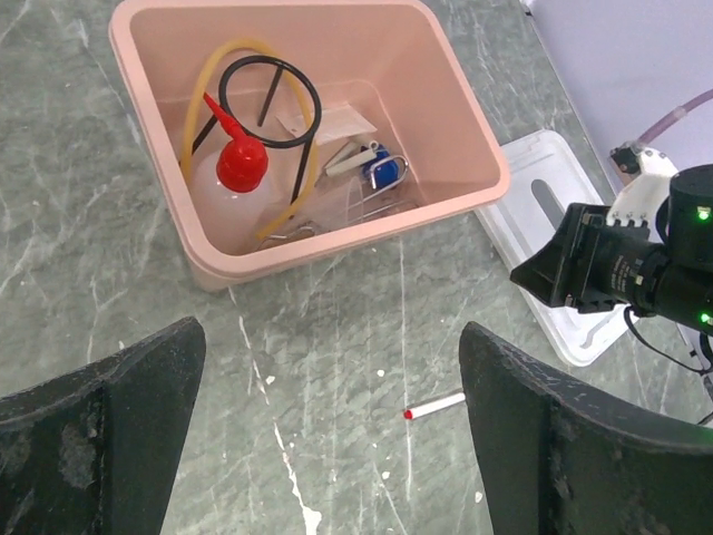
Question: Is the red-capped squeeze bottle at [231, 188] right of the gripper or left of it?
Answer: left

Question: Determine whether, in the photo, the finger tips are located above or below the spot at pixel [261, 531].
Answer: above

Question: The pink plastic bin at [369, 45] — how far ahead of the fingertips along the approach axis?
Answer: around 16 inches

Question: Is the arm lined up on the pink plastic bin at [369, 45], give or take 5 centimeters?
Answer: no

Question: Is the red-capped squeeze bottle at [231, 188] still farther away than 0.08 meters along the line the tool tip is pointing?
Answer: yes

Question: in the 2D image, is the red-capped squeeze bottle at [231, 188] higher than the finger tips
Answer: yes

